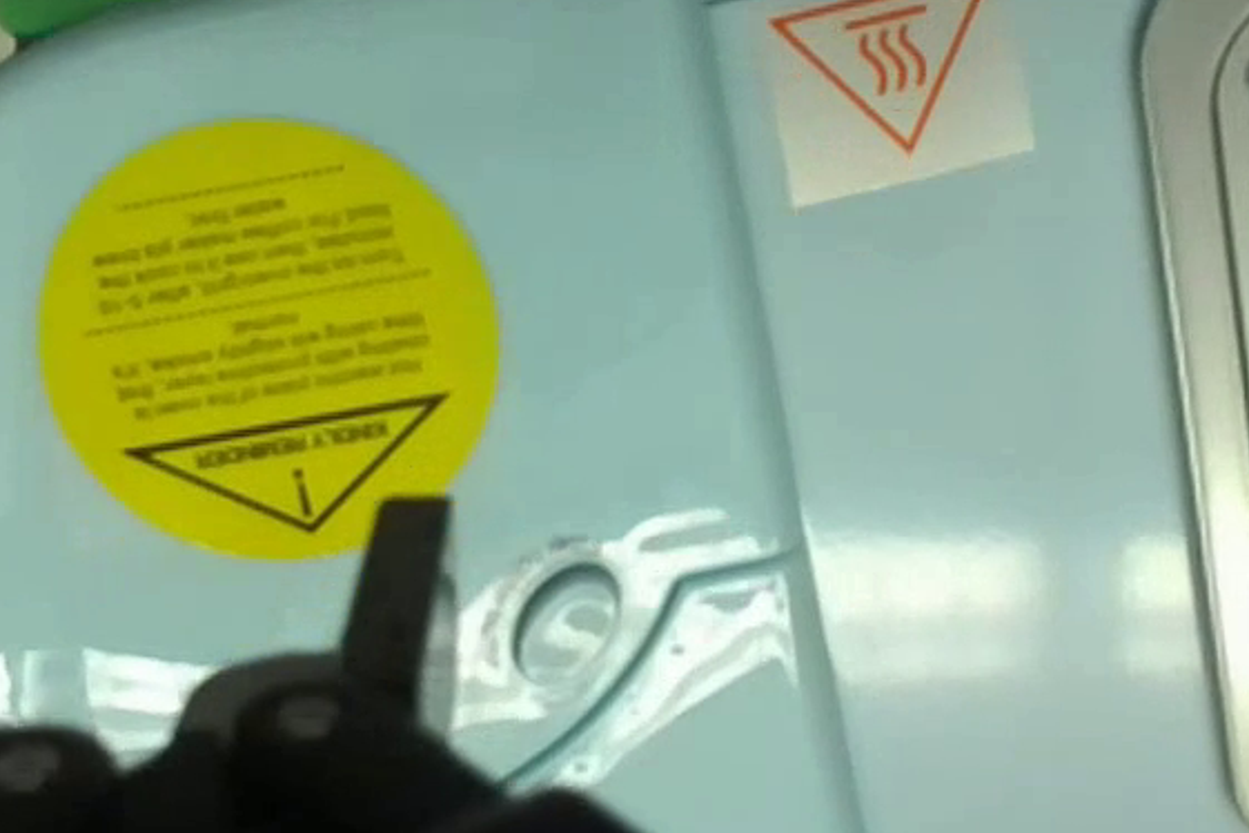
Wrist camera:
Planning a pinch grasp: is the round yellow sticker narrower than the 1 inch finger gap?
No.
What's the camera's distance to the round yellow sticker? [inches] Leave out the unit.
9.1
